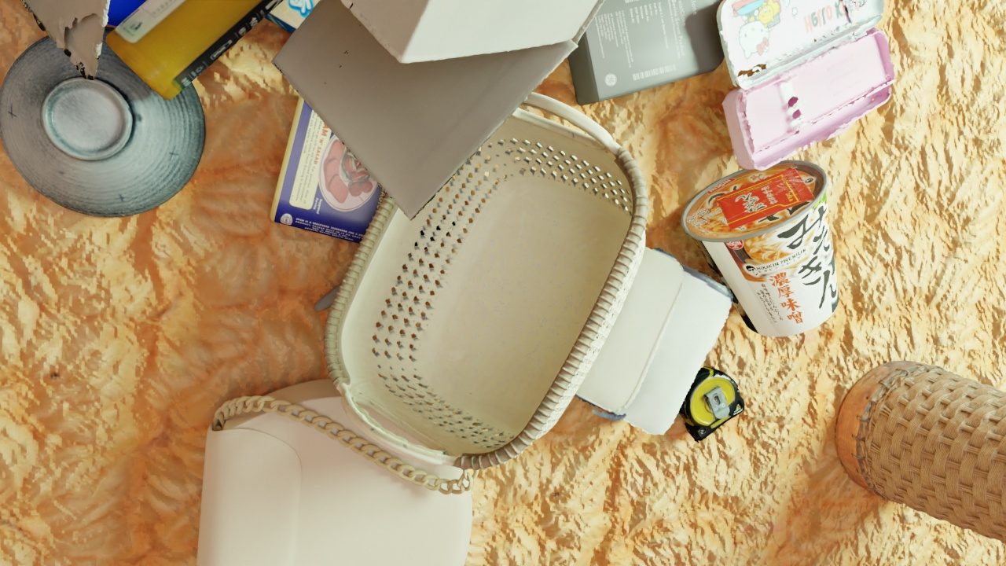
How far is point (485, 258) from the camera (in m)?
0.452
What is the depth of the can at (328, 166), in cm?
55.5
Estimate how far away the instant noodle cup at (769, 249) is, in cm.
64.6
